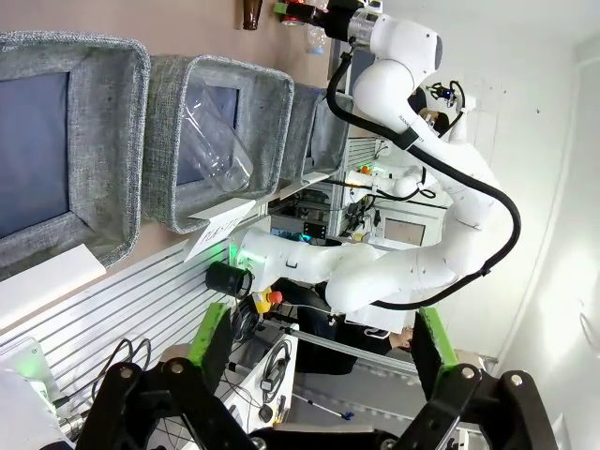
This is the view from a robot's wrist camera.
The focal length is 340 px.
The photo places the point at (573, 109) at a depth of 216 cm.
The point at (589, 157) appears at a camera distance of 200 cm.
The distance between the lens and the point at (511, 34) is 226 cm.
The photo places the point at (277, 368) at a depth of 125 cm.
